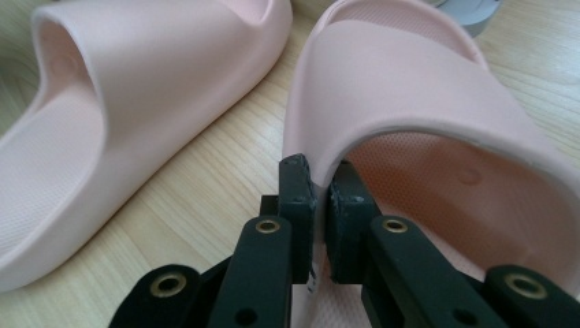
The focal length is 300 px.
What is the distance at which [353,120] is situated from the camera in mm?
85

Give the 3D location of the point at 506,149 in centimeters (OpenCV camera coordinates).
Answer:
(5.7, -0.4, 7.7)

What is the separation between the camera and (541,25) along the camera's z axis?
0.614ft

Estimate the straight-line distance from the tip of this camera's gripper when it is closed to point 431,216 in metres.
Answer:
0.07

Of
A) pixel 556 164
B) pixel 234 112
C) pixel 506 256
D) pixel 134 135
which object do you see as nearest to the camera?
pixel 556 164

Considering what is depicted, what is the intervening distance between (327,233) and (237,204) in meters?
0.10

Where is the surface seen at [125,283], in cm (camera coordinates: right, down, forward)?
(-9.1, 6.7, 16.4)

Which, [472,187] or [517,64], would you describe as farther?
[517,64]

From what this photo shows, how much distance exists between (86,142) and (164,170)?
47mm

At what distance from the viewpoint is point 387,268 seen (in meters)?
0.06

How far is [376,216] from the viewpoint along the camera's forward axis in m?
0.08

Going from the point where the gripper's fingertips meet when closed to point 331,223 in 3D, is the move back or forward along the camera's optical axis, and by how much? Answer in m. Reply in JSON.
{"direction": "back", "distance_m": 0.031}

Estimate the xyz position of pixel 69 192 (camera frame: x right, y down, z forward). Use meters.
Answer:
(-0.119, 0.015, 0.159)

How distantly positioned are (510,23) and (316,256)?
0.681 feet

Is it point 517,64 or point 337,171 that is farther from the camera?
point 517,64

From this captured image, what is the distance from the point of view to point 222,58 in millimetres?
179

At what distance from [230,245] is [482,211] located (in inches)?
4.81

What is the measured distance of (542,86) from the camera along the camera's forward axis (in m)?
0.17

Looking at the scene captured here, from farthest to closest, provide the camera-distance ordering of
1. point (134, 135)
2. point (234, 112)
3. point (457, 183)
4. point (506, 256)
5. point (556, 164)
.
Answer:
point (234, 112) → point (134, 135) → point (457, 183) → point (506, 256) → point (556, 164)

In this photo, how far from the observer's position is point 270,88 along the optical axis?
203mm

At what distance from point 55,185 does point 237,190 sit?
0.10m

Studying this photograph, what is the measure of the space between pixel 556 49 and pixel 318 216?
0.20 m

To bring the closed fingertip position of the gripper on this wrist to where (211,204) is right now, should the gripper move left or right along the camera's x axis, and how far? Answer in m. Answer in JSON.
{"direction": "left", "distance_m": 0.055}

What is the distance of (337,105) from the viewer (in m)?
0.10

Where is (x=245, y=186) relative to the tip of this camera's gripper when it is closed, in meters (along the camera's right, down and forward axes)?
(-0.035, 0.007, 0.064)

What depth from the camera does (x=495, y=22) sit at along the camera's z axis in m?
0.19

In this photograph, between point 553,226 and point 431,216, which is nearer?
point 553,226
